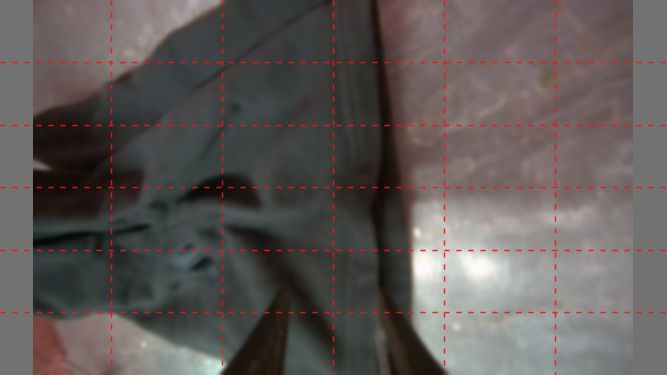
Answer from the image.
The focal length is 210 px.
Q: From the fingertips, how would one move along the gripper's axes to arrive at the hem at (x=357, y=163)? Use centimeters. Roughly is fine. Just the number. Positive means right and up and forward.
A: (2, 4, 7)
